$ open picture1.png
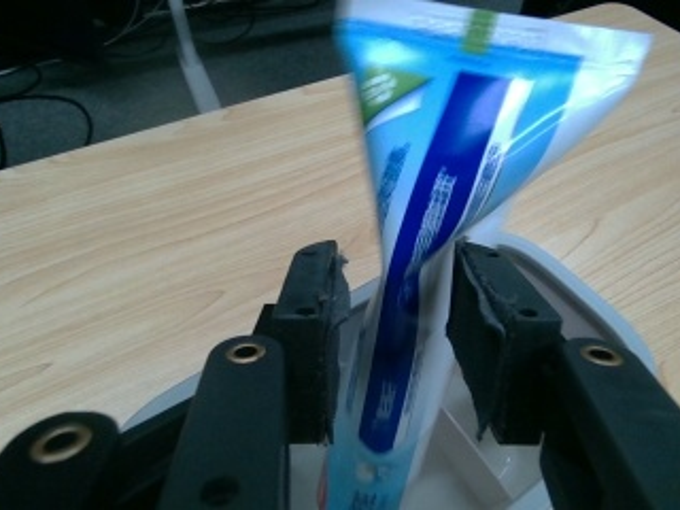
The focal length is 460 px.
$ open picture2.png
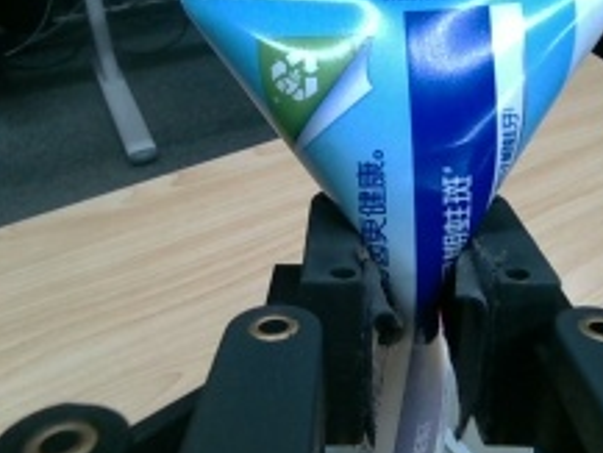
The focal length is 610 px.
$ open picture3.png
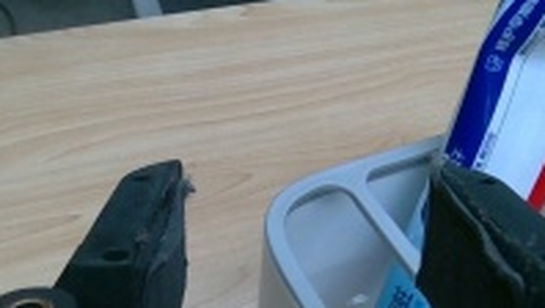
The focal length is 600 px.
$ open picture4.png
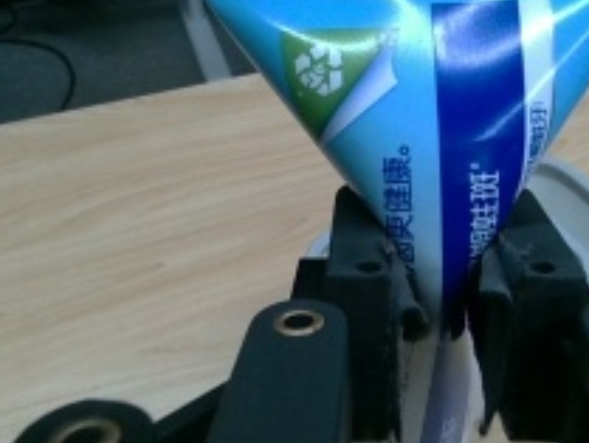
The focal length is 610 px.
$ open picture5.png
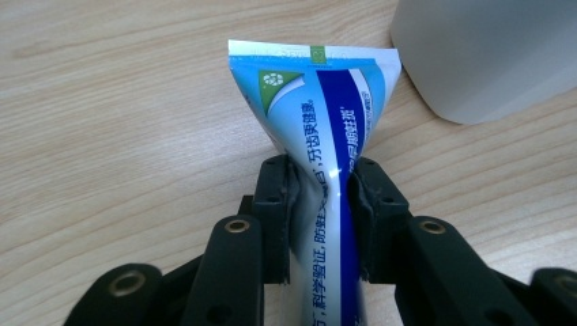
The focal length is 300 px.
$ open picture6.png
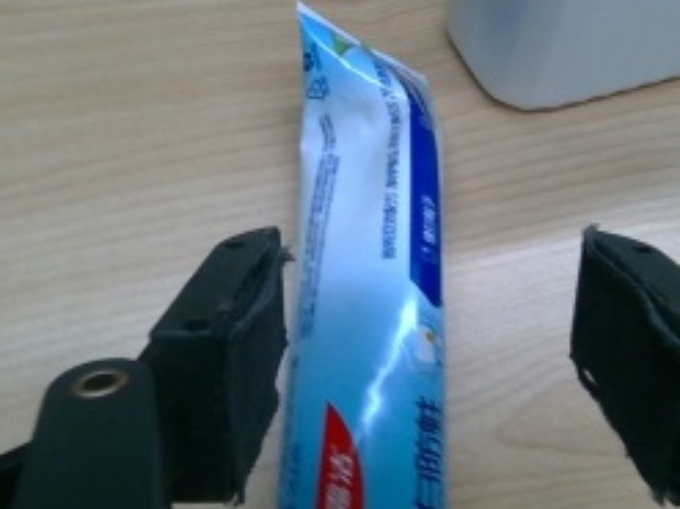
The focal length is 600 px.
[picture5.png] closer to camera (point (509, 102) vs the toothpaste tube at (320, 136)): the toothpaste tube at (320, 136)
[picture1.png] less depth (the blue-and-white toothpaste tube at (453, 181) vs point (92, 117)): the blue-and-white toothpaste tube at (453, 181)
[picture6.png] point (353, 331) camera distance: 14.4 cm
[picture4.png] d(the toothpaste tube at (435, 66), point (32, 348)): 33.8 cm
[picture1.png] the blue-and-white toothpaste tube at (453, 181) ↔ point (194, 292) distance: 22.0 cm
